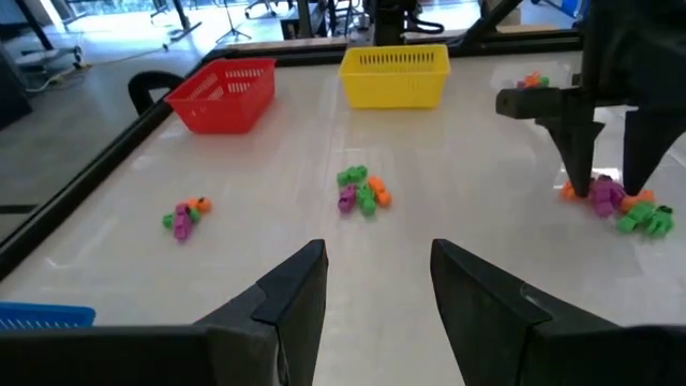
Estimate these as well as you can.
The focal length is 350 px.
sideways alignment to the blue basket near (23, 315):
208 mm to the left
forward distance from the gripper tips along the gripper's axis to the blue basket:
75 mm
